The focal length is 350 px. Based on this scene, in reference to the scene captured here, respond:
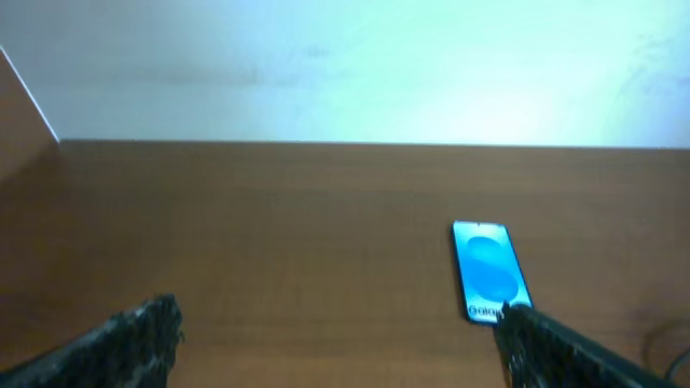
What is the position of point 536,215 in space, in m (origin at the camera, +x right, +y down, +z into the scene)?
(0.282, 0.030, 0.516)

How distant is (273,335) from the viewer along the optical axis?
1.189 ft

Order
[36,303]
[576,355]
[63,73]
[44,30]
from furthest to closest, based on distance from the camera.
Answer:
[63,73], [44,30], [36,303], [576,355]

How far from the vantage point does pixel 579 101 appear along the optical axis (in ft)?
2.06

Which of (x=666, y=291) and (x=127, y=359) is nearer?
(x=127, y=359)

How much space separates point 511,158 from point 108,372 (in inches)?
26.54

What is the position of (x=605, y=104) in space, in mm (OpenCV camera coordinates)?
(473, -165, 631)

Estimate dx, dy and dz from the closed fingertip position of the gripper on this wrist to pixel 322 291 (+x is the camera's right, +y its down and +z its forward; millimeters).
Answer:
(-26, 79, 312)

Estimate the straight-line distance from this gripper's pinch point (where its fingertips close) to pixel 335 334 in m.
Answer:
0.29

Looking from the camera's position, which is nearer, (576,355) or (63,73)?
(576,355)

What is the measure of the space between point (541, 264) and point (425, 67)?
36.0 cm

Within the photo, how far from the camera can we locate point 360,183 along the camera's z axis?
572mm

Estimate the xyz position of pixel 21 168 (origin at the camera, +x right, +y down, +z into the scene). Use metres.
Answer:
(-0.561, -0.045, 0.598)

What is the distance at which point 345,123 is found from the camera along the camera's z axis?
0.66 meters

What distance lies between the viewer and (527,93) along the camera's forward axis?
2.038 feet

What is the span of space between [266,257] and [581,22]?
0.60m

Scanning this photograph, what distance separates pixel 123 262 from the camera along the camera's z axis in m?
0.44

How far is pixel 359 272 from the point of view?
431 millimetres

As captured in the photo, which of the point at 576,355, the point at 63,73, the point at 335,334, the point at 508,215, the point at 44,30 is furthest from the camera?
the point at 63,73

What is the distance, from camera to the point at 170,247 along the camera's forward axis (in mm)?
458

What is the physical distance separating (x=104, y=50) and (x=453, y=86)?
595 millimetres

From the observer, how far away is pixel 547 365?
7.8 centimetres

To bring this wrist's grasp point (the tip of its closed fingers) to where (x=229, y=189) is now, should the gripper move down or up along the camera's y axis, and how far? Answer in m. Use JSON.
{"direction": "up", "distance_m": 0.043}

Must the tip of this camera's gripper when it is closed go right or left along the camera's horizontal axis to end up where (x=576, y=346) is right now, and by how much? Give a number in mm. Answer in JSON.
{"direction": "right", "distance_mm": 47}

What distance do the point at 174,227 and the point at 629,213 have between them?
0.67 metres

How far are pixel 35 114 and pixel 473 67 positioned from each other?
0.79 m

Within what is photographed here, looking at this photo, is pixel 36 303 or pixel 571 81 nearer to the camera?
pixel 36 303
